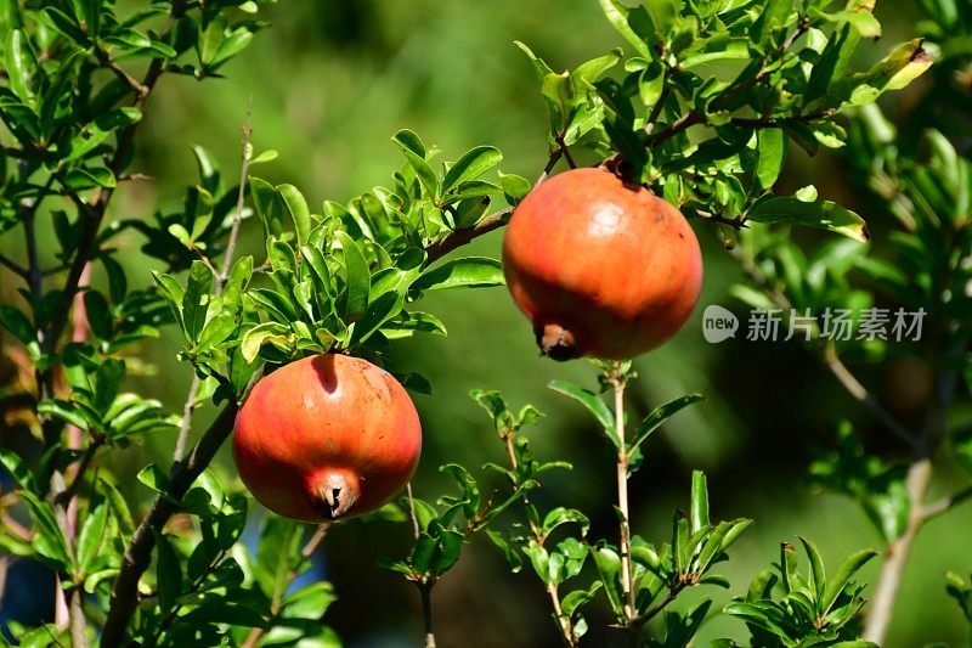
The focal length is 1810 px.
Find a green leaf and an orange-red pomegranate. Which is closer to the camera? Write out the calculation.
Green leaf: at (811, 215), depth ≈ 74.3 cm
Orange-red pomegranate: at (600, 266), depth ≈ 67.1 cm
Depths: 67.1 < 74.3
Closer: orange-red pomegranate
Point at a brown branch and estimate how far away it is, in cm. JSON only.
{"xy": [219, 280], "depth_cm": 81.1}
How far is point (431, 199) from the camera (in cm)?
77.8
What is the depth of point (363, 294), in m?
0.73
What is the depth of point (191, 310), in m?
0.77
